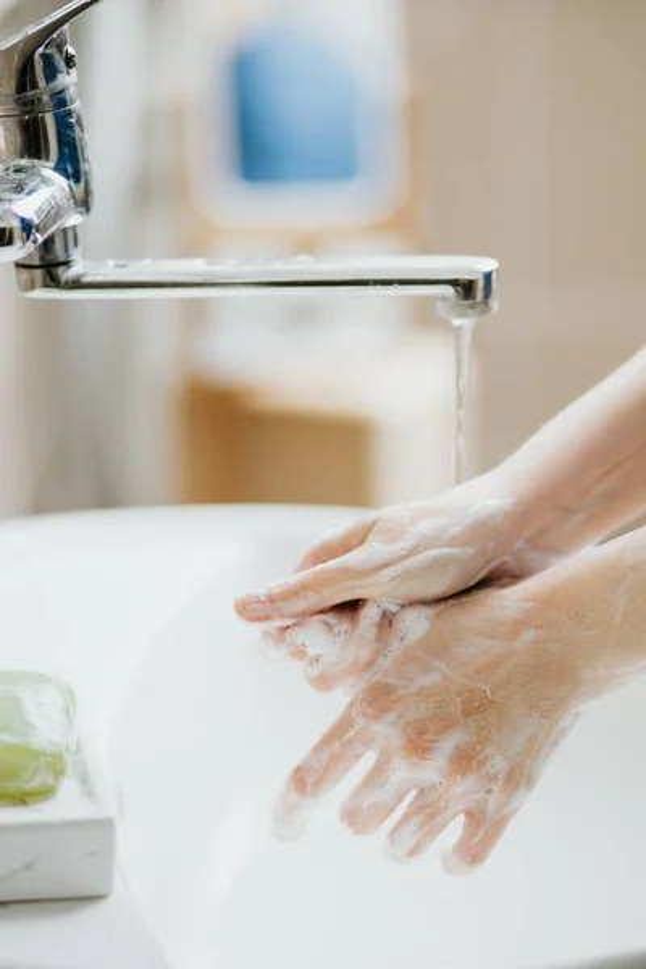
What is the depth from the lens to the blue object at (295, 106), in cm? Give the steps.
Edge pixels: (289, 30), (289, 183)
True span across the line of sight ~ 16.2 cm
Span in pixels = 183 - 30 = 153 px
Focal length ~ 2280 px
Depth = focal length * true span / span in pixels = 2280 * 16.2 / 153 = 241.4 cm
